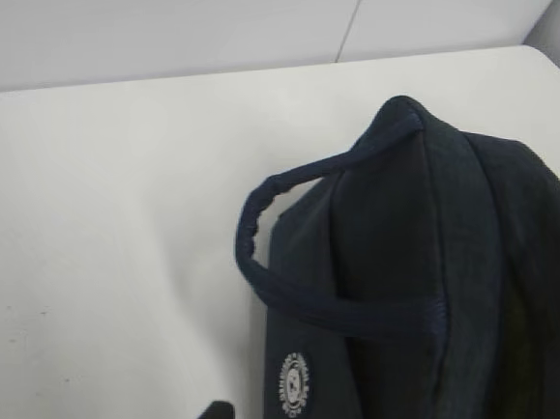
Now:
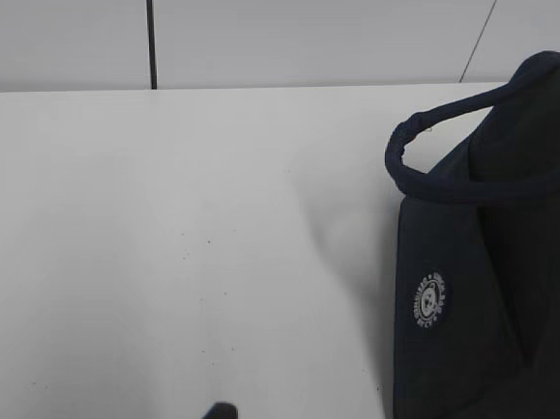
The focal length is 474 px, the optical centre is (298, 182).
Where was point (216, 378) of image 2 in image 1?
out of view
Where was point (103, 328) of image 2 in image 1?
out of view
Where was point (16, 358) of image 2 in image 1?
out of view
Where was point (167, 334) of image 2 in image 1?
out of view
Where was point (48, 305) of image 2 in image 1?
out of view
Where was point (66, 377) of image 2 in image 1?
out of view
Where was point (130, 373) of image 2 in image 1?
out of view
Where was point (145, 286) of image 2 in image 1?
out of view
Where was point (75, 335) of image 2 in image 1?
out of view
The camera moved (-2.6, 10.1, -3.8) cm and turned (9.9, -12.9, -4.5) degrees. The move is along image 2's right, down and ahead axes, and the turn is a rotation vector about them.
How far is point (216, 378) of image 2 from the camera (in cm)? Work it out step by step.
Match in image 1: out of view, so can't triangulate
Estimated depth ≈ 23.1 cm
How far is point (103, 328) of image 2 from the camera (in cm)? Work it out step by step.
Match in image 1: out of view, so can't triangulate
Estimated depth ≈ 23.8 cm
